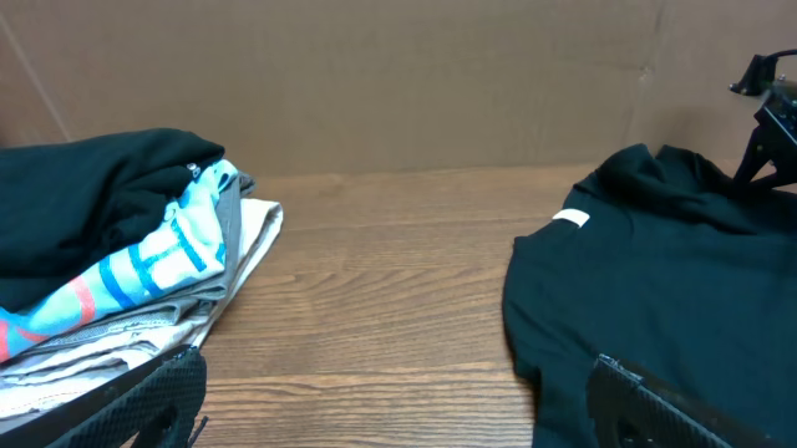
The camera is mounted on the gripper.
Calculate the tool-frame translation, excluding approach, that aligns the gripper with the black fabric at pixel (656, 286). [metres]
Right by 0.232 metres / down by 0.138 metres

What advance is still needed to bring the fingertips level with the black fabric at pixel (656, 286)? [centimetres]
23.2 centimetres

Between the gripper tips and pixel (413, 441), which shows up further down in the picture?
Pixel (413, 441)

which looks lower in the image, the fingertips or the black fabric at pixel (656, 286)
The fingertips

